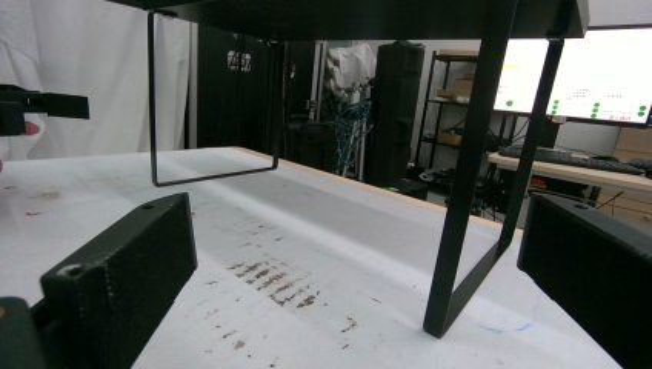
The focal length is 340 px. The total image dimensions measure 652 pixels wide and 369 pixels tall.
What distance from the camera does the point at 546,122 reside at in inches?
55.84

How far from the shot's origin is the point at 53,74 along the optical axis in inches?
31.40

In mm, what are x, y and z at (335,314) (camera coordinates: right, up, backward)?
(7, -81, -208)

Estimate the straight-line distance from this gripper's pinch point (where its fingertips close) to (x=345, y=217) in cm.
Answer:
26.0

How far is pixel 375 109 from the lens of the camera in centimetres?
198.7

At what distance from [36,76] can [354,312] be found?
0.951 m

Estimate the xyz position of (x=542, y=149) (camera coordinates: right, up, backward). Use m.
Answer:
(0.905, 0.143, -1.388)

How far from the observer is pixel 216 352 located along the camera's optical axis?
0.170m

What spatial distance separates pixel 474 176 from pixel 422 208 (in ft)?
0.850

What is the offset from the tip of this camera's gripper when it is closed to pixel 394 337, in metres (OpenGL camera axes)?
(0.031, -0.082, -0.080)

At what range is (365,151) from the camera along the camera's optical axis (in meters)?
2.079

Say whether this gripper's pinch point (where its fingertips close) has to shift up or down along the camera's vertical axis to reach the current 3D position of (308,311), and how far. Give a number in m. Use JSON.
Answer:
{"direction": "down", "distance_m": 0.073}

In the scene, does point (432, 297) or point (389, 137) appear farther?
point (389, 137)

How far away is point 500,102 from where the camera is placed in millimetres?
1499

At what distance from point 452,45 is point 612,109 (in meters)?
1.297

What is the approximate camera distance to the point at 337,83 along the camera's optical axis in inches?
79.35

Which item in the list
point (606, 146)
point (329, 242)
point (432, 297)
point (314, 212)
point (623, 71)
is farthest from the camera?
point (606, 146)

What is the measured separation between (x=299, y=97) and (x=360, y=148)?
1.583ft

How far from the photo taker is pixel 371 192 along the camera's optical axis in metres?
0.469

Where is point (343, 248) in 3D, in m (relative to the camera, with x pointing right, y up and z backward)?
(0.016, -0.057, -0.299)

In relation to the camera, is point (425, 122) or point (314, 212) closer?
point (314, 212)

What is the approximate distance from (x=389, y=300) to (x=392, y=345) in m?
0.043

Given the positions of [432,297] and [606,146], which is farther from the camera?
[606,146]

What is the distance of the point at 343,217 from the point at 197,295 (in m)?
0.191

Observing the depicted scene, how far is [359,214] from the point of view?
1.263 ft

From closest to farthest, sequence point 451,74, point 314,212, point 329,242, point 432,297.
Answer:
point 432,297 → point 329,242 → point 314,212 → point 451,74

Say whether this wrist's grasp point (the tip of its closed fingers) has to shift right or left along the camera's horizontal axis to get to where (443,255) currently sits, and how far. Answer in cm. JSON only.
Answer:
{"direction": "right", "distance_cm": 5.7}
